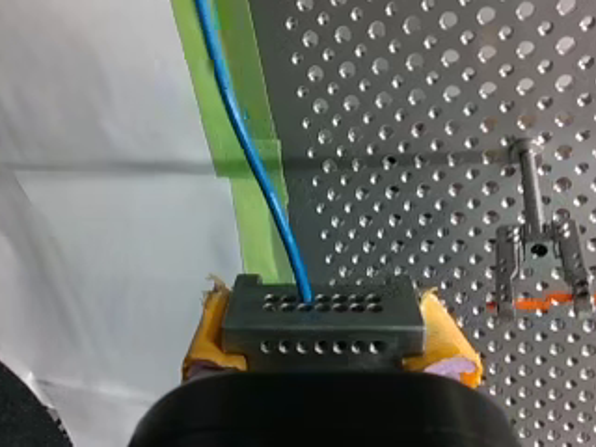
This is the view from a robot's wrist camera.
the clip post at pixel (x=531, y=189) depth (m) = 0.275
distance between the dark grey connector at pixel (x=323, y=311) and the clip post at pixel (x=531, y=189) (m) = 0.190
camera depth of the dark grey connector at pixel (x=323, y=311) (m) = 0.124
